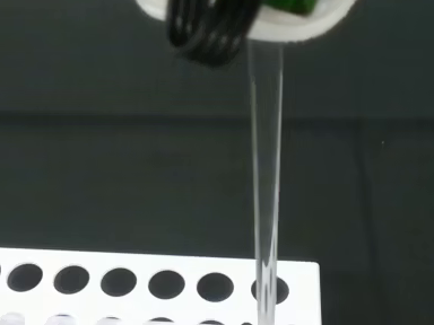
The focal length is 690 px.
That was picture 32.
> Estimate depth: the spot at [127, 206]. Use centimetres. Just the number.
55.9
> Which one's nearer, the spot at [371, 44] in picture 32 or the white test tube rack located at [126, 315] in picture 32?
white test tube rack located at [126, 315] in picture 32
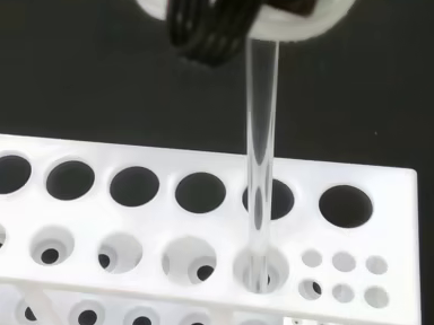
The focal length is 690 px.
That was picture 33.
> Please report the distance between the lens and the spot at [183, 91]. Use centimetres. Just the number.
44.0
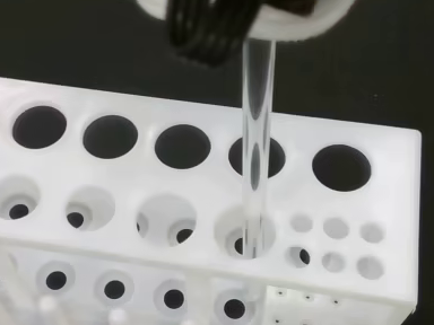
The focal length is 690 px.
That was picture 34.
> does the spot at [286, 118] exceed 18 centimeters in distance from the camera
Yes.
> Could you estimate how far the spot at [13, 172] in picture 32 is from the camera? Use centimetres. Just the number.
58.7
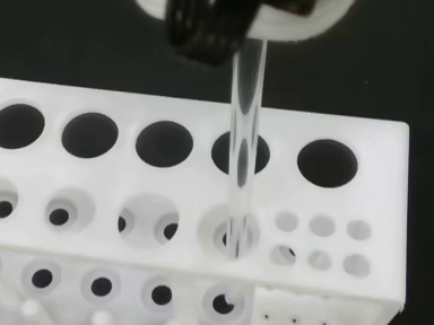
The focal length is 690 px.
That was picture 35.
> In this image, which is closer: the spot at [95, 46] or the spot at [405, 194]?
spot at [405, 194]
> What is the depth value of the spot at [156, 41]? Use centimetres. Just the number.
39.6
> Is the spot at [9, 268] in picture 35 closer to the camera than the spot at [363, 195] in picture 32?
Yes.
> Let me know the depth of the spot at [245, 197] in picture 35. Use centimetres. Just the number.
24.4
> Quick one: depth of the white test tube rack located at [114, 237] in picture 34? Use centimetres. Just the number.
24.5
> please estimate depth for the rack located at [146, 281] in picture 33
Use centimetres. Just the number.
27.1
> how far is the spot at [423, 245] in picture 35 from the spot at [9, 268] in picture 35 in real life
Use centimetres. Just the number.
19.8
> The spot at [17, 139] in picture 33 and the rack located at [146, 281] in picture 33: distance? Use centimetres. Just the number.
9.4
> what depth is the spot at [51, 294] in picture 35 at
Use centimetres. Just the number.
31.6
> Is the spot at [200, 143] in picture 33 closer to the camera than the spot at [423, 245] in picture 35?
No.
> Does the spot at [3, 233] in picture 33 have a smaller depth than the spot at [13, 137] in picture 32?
Yes.
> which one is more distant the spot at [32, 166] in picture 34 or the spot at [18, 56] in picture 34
spot at [18, 56] in picture 34
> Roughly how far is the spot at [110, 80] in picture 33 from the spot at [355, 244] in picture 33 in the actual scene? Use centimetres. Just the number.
22.3
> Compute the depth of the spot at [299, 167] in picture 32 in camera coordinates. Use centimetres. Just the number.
58.8
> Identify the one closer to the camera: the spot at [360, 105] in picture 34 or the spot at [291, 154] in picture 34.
spot at [291, 154] in picture 34
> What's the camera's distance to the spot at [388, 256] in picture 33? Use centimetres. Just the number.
27.8
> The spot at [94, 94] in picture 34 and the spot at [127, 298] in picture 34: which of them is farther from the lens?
spot at [127, 298] in picture 34
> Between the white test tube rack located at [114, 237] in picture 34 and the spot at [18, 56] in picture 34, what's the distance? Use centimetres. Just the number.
19.6
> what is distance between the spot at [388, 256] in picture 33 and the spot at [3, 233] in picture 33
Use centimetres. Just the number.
16.1
